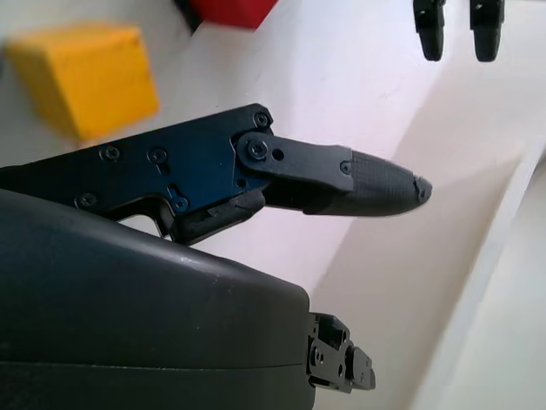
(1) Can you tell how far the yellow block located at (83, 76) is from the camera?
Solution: 16.3 centimetres
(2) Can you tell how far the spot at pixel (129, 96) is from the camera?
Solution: 18.5 centimetres
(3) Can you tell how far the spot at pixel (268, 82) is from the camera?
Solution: 34.8 centimetres
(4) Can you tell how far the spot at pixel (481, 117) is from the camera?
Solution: 90.9 centimetres
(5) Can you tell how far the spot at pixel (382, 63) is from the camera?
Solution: 54.6 centimetres
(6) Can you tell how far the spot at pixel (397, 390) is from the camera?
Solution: 72.2 centimetres
